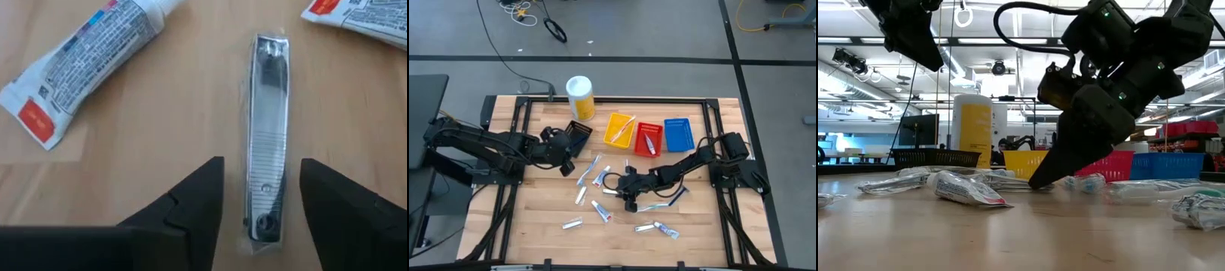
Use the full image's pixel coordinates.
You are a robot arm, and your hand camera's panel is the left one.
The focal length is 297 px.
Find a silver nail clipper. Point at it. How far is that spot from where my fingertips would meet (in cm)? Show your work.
Where the fingertips would meet: at (268, 168), depth ≈ 10.9 cm
Silver nail clipper: at (266, 125), depth ≈ 11.4 cm
Ahead = object depth − fingertip depth = 11.4 − 10.9 = 0.5 cm
Right of the fingertips ≈ 0.0 cm
Down from the fingertips ≈ -1.6 cm
Straight-line distance = √(ahead² + right² + down²) = √(0.5² + 0.0² + (-1.6)²) = 1.7 cm
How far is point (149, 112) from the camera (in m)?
0.131
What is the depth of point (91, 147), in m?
0.127
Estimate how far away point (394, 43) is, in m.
0.124
